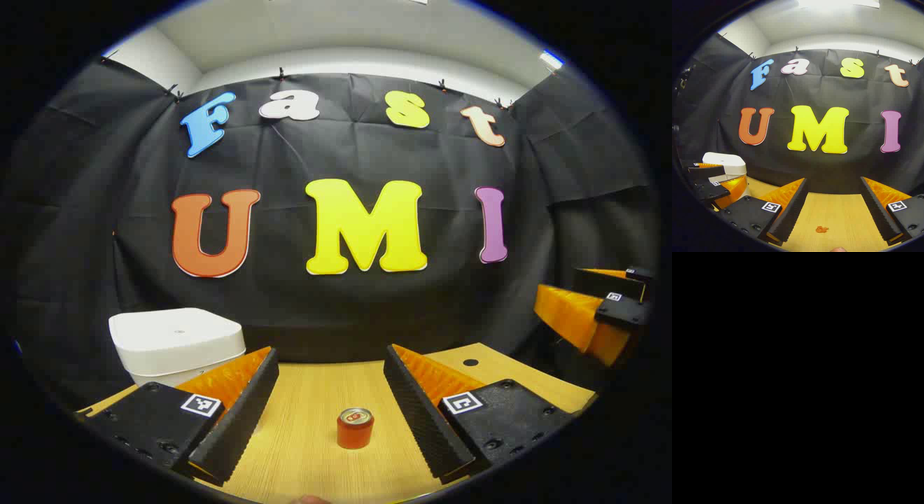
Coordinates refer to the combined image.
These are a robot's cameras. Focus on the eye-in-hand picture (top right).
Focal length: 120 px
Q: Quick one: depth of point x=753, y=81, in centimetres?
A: Roughly 76.0 cm.
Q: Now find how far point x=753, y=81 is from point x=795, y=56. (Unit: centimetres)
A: About 42.5 cm.
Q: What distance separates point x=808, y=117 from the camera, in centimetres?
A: I'd estimate 69.3 cm.
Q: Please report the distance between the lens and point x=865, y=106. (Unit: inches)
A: 23.7 in, roughly.
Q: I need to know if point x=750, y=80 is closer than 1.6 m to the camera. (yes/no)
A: yes
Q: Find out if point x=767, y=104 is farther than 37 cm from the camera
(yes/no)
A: yes
